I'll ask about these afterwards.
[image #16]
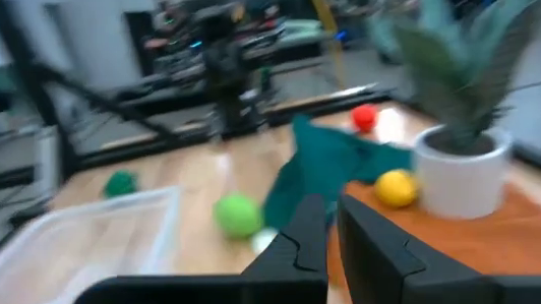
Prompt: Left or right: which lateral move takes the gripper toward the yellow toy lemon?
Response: right

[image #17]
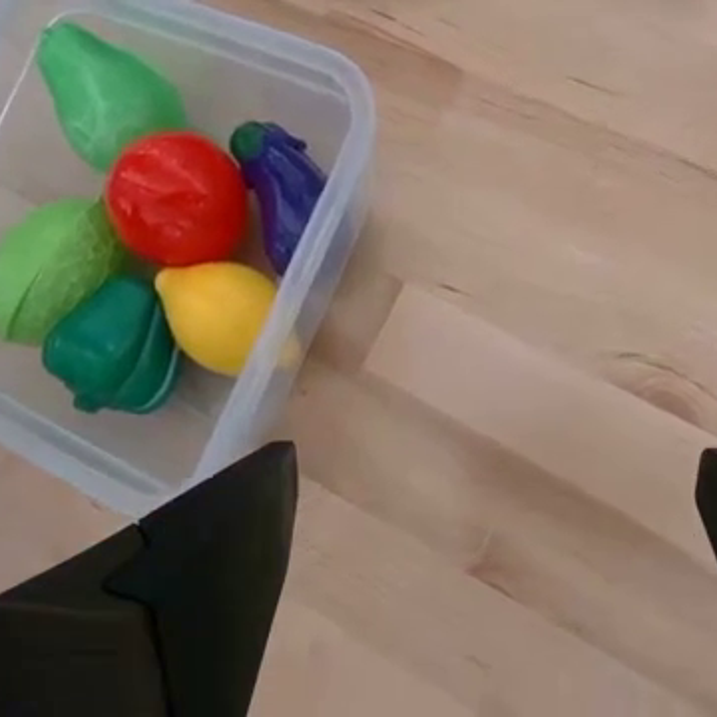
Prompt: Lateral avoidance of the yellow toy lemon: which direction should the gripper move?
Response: right

